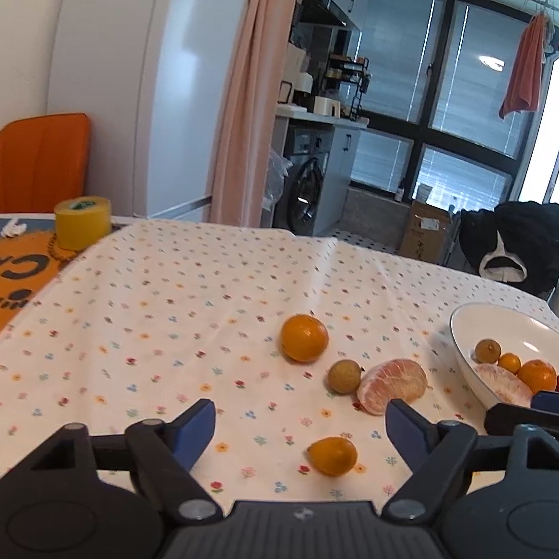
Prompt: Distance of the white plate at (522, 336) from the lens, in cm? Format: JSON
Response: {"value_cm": 35.7}

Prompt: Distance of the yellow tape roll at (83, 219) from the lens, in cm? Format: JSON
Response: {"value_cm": 36.6}

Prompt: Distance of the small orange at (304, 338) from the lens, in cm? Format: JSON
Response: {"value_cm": 27.4}

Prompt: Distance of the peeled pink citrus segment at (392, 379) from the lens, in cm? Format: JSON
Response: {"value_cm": 26.3}

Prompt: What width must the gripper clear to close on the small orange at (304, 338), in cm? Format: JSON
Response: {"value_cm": 3.8}

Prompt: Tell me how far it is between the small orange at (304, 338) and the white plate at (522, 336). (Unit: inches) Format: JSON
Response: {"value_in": 10.5}

